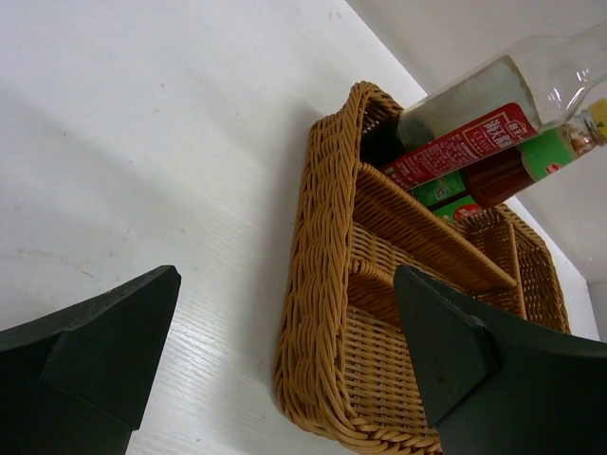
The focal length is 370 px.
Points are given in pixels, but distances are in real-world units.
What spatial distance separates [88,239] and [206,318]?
81mm

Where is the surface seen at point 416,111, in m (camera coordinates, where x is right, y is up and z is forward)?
(0.097, 0.098, 0.296)

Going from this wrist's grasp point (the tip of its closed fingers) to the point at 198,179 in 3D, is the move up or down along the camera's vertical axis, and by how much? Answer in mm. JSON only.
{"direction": "up", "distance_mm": 54}

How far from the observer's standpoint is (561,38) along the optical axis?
0.781 ft

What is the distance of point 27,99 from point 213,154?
0.375 ft

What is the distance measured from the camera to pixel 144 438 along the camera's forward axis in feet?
0.614

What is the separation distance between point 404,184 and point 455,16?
0.358 m

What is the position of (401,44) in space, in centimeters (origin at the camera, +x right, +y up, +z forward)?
(16.3, 29.2, 56.8)

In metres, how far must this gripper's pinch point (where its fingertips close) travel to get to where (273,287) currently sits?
0.123

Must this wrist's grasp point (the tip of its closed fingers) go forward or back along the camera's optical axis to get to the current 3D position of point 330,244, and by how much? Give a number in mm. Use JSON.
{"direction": "forward", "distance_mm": 90}

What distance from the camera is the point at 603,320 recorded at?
2.640 ft

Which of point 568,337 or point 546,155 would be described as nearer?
point 568,337

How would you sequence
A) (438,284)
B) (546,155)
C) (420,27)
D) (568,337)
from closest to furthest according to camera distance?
(568,337)
(438,284)
(546,155)
(420,27)

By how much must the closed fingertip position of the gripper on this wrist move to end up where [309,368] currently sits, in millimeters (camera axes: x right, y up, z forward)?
(12, -63, 68)

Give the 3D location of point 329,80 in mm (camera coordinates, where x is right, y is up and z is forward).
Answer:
(37, 169, 408)

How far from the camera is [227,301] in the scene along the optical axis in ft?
0.796

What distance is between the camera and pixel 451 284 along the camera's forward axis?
41.1 centimetres

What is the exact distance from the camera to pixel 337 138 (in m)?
0.301

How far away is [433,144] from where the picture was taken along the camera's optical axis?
28.0cm

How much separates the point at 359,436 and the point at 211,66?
0.938ft

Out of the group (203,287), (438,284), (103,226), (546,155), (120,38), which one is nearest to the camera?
(438,284)

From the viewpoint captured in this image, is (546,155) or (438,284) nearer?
(438,284)

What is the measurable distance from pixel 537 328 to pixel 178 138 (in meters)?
0.240

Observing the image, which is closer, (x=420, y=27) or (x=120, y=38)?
(x=120, y=38)

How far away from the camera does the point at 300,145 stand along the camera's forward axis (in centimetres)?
34.0

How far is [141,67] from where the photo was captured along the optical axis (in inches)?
10.18

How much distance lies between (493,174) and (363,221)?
0.114 metres
